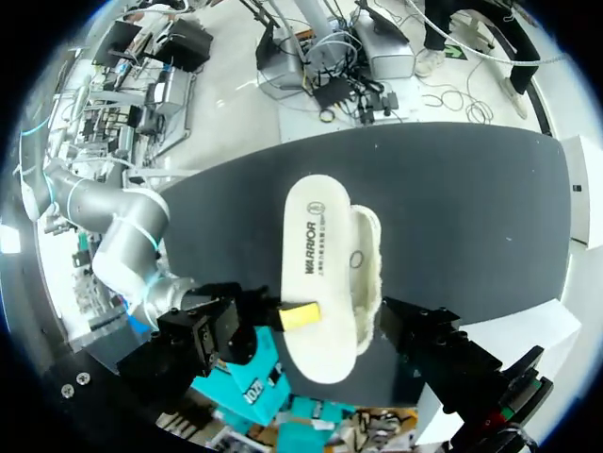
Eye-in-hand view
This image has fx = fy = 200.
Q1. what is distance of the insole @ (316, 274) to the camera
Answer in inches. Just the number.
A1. 7.6

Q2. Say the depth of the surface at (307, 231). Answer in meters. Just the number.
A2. 0.193

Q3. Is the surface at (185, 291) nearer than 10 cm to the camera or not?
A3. no

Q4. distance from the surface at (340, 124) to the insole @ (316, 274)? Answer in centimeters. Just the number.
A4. 94.5

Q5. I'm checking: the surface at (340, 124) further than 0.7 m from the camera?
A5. yes

